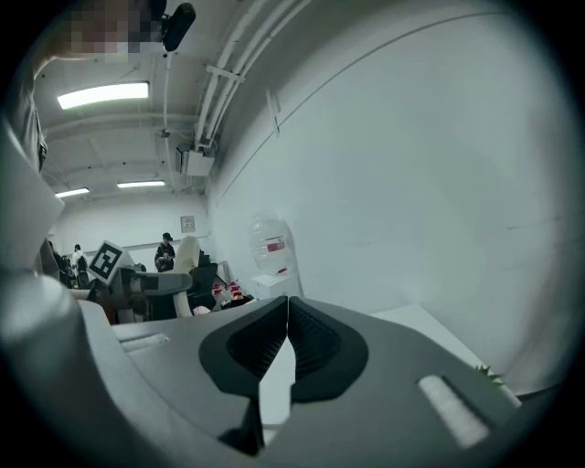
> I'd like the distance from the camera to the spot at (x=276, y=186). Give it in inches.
47.3
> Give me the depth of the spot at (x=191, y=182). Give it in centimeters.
372.0
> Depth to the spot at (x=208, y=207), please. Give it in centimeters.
409.5
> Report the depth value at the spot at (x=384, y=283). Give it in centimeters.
58.6
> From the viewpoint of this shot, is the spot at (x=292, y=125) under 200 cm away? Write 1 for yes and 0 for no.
1
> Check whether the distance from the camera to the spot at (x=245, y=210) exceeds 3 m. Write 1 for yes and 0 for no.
0
